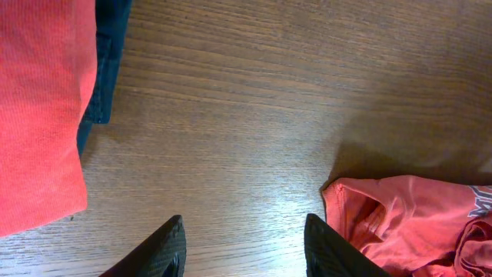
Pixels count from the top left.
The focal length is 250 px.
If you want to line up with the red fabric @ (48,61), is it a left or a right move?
left

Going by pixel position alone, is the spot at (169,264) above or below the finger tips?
below

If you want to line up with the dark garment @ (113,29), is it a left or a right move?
left

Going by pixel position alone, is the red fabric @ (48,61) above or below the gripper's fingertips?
above

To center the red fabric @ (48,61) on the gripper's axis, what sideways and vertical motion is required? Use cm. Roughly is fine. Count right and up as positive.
[-7, 6]

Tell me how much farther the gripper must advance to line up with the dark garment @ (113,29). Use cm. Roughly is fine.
8

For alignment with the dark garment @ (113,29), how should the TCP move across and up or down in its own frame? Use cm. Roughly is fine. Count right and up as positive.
[-7, 7]

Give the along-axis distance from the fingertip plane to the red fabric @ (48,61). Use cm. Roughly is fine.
2

